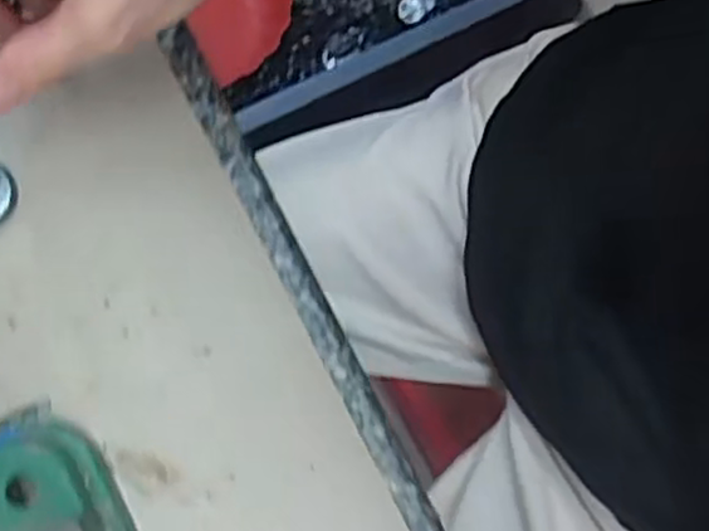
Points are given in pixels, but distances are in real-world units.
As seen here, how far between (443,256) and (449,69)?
0.292m

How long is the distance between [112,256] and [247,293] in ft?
0.184

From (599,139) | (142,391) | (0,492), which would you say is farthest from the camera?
(599,139)

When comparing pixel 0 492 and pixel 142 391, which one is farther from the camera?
pixel 142 391

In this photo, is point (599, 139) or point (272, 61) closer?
point (599, 139)

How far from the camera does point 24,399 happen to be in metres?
0.324

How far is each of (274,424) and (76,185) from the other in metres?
0.125

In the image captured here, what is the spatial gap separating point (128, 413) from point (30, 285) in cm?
6.5

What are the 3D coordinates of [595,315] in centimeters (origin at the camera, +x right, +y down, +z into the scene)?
(10.8, 2.3, 40.3)

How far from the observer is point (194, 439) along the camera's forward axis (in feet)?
1.066

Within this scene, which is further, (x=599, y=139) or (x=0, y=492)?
(x=599, y=139)

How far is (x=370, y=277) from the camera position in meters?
0.537

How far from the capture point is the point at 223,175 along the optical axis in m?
0.350

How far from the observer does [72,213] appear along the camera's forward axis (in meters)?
0.339

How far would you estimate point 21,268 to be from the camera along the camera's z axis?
334 millimetres

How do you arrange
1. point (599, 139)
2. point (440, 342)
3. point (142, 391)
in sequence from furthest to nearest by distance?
point (440, 342)
point (599, 139)
point (142, 391)

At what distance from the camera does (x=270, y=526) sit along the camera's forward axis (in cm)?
32.1

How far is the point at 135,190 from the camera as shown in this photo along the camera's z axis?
343 millimetres

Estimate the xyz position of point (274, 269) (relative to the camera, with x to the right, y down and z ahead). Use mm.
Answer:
(-33, 2, 345)

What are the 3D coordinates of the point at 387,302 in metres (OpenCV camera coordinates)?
(0.020, 0.024, 0.544)

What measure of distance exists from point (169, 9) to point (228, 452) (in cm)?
16.4

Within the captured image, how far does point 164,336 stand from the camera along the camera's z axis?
33.3 centimetres
